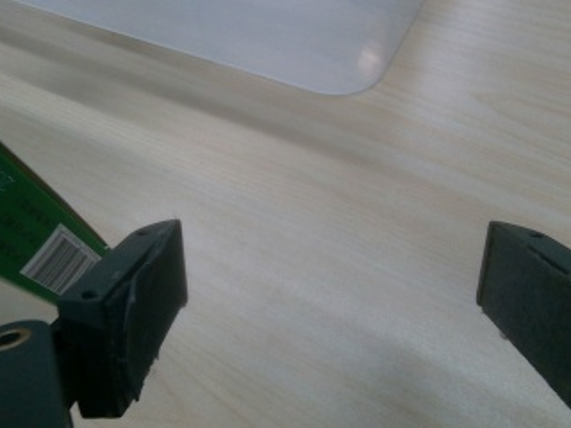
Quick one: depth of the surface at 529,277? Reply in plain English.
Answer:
The surface at 529,277 has a depth from the camera of 7.9 centimeters.
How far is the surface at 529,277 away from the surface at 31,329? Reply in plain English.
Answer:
distance from the surface at 529,277 to the surface at 31,329 is roughly 9.3 centimeters
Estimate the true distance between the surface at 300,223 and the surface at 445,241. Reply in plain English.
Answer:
Between the surface at 300,223 and the surface at 445,241, the distance is 6.0 centimeters.
